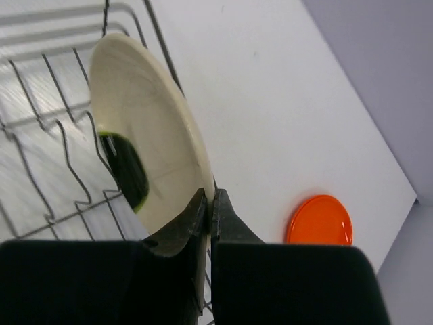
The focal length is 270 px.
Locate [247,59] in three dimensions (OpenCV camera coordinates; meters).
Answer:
(0.040, -0.160, 0.417)

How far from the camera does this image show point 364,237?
55.8 cm

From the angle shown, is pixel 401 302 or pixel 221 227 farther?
pixel 401 302

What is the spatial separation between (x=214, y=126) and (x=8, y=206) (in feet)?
0.869

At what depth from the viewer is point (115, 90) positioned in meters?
0.195

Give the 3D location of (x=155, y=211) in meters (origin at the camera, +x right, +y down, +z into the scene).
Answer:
(-0.054, 0.041, 0.211)

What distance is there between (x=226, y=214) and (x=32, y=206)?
28.6 cm

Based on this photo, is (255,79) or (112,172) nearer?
(112,172)

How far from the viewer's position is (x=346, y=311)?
2.8 cm

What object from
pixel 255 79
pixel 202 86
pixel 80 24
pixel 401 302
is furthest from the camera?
pixel 401 302

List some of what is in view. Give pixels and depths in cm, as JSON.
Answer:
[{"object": "orange plate", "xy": [319, 220], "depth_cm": 48.7}]

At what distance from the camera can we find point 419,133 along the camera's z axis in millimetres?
527

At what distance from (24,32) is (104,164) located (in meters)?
0.165

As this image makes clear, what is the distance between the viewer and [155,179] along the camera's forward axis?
20.5cm

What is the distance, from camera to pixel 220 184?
399mm

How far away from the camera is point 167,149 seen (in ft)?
0.609

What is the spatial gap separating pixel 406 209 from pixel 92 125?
691 mm

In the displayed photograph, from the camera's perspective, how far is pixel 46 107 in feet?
0.970
